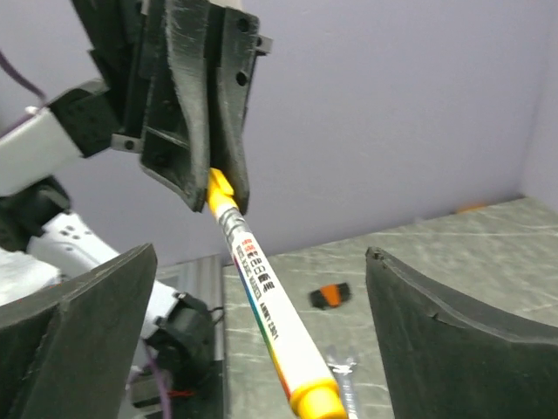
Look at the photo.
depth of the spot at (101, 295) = 11 cm.
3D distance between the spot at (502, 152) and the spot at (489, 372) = 90 cm.
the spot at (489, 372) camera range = 7 cm.
